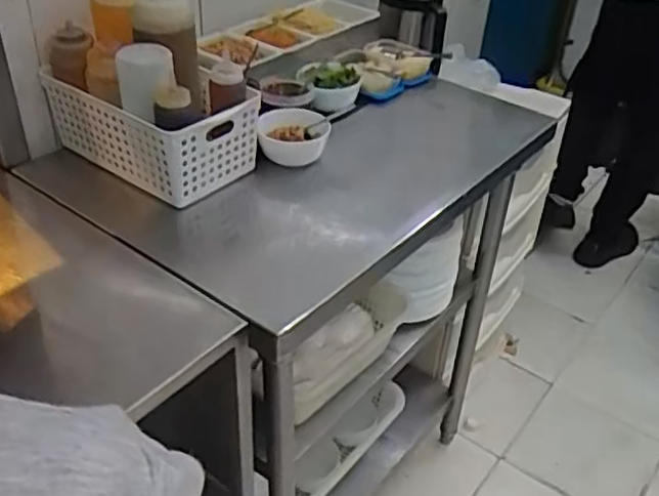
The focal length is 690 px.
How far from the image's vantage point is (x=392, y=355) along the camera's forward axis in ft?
3.760

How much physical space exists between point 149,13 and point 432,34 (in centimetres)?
58.5

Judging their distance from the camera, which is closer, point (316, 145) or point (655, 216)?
point (316, 145)

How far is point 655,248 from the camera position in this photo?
226.9 centimetres

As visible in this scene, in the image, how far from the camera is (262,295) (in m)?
1.006

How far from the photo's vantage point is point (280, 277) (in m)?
1.017

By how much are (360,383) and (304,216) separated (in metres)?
0.326

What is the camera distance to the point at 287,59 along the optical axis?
108.0 cm

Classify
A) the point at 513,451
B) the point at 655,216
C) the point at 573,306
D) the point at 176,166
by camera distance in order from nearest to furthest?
the point at 176,166
the point at 513,451
the point at 573,306
the point at 655,216

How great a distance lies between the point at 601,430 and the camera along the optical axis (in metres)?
1.692

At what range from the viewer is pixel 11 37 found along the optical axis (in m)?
0.892

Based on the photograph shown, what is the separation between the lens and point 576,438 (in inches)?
65.85

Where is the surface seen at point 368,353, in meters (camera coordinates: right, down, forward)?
(0.061, 0.162, 1.062)

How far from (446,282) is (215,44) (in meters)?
0.534

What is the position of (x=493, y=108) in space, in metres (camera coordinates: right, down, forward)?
(0.286, -0.243, 1.193)

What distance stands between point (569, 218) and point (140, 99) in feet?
5.299

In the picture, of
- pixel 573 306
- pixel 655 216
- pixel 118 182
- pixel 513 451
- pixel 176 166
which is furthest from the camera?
pixel 655 216

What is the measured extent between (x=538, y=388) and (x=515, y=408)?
0.366 feet

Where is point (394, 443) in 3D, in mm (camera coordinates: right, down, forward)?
(131, 393, 1380)

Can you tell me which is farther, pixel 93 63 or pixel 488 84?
pixel 488 84

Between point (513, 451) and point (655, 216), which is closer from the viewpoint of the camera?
point (513, 451)

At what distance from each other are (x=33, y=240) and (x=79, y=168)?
14.8cm

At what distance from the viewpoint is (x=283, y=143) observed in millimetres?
938
